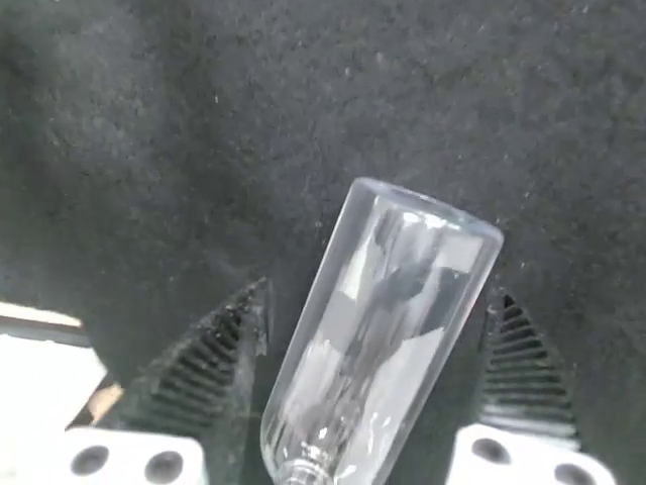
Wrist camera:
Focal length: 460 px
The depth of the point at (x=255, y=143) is fourteen centimetres.
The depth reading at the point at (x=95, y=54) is fourteen centimetres.
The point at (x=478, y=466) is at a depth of seven centimetres.
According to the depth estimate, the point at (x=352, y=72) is fourteen centimetres from the camera.
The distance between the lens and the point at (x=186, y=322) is fifteen centimetres.
